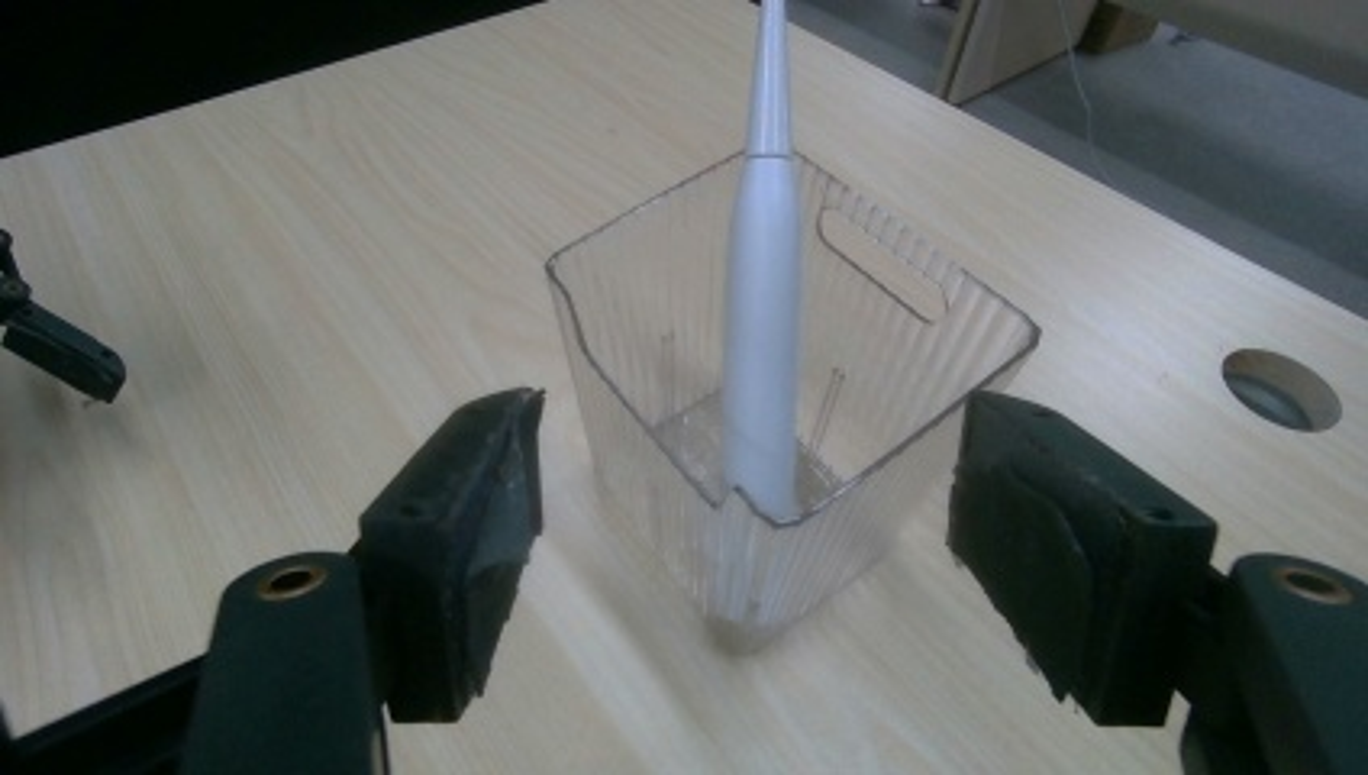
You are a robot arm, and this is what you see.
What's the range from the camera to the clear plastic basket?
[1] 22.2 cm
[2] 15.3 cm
[1]
